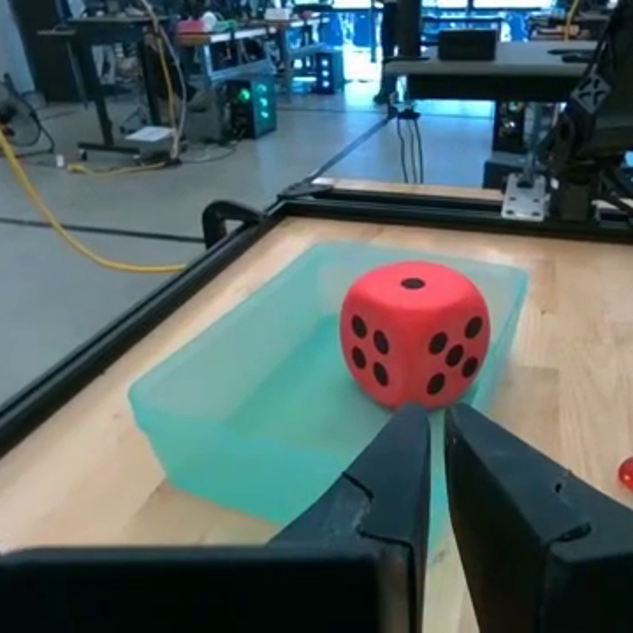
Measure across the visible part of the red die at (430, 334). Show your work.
Real span ≈ 10.9 cm
Edges: (340, 334), (489, 334)
Span in pixels = 489 - 340 = 149 px
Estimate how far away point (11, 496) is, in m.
0.343
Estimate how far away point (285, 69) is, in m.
4.939
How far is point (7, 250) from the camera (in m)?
2.783
